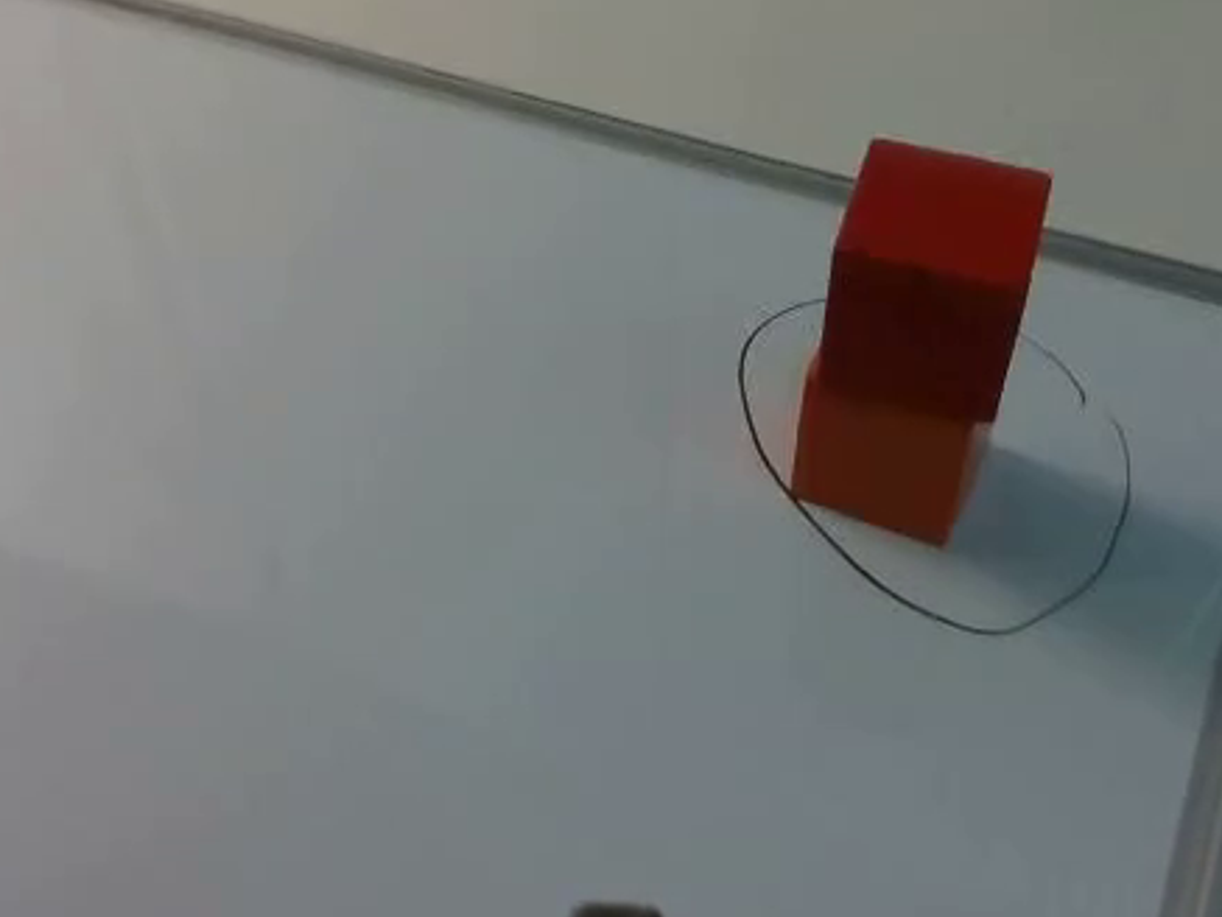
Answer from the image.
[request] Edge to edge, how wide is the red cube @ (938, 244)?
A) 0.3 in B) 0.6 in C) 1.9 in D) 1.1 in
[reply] C) 1.9 in
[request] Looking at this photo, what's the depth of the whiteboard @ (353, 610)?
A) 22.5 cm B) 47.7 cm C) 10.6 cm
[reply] B) 47.7 cm
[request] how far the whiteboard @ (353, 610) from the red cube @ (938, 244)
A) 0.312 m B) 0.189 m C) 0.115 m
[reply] B) 0.189 m
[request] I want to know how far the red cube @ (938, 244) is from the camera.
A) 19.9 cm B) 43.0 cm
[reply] B) 43.0 cm
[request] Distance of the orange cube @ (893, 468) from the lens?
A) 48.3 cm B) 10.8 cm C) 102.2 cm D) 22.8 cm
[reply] A) 48.3 cm
